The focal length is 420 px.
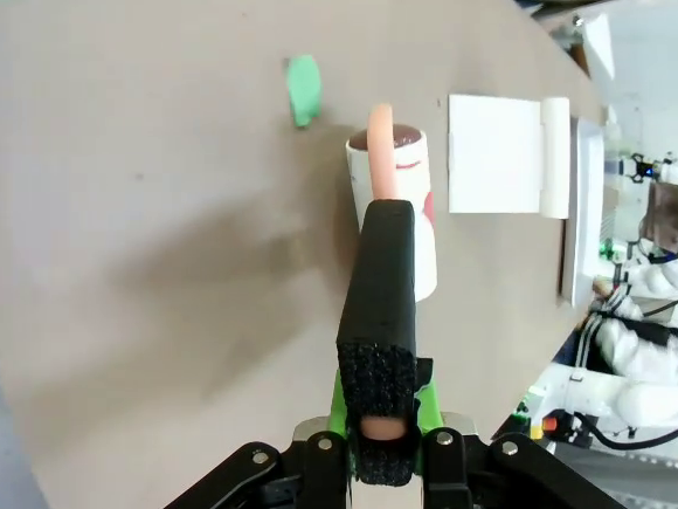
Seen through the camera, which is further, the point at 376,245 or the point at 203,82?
the point at 203,82

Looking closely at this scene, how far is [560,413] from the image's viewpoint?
108.2cm

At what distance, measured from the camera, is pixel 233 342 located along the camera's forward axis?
209mm

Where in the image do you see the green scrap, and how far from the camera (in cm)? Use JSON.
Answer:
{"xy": [304, 90], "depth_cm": 22.4}

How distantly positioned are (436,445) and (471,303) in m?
0.339

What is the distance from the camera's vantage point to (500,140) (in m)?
0.340

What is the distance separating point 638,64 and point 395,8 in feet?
13.039

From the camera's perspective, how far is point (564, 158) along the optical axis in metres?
0.328

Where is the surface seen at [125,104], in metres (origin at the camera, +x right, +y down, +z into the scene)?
(-0.089, -0.063, 0.153)

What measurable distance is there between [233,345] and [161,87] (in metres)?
0.130

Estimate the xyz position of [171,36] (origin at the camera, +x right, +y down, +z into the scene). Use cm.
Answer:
(-7.6, -9.7, 16.2)

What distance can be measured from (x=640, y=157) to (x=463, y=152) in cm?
206.2

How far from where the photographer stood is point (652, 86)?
2.785 m

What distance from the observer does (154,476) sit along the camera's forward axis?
0.179 metres

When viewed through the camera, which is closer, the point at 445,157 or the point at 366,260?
the point at 366,260

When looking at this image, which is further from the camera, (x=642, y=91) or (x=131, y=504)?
(x=642, y=91)

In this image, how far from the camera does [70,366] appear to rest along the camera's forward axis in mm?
147

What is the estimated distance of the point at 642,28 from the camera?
2705 millimetres
